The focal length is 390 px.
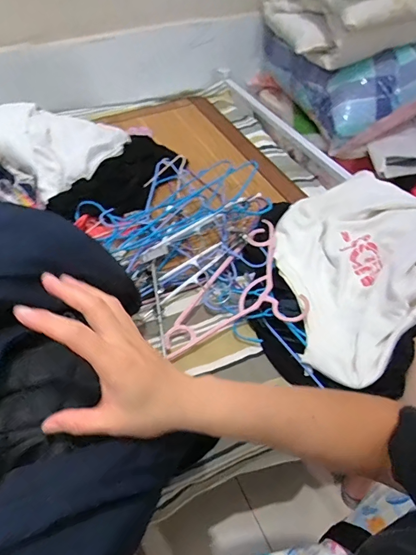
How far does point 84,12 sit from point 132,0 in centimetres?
17.4

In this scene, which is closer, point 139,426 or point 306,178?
point 139,426

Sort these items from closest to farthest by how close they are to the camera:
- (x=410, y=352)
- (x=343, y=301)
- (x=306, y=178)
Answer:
(x=410, y=352)
(x=343, y=301)
(x=306, y=178)

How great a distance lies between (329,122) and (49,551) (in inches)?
55.31

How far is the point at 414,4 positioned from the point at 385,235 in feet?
2.65

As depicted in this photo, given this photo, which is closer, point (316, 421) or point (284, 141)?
point (316, 421)

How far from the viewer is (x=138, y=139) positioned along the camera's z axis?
1.27m

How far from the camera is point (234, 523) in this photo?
34.09 inches

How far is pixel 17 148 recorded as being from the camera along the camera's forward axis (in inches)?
36.47

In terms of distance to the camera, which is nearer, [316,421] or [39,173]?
[316,421]

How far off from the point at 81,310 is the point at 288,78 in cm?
153.9

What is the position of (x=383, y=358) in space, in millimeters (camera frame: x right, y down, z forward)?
(288, 133, 623)

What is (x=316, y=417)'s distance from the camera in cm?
35.1

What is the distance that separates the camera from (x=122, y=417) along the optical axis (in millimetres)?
310

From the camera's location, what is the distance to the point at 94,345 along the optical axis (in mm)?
303

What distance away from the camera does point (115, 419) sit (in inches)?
12.18

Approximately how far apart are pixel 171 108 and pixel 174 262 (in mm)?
780

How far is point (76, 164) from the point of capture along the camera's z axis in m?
0.99

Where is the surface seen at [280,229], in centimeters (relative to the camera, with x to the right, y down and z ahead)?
(16.1, -10.3, 87.4)

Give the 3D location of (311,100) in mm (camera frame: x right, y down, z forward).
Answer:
(387, -655, 1507)

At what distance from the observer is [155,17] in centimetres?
155.2

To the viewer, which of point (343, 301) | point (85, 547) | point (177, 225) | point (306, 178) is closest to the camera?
point (85, 547)

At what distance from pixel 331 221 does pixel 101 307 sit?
0.68m
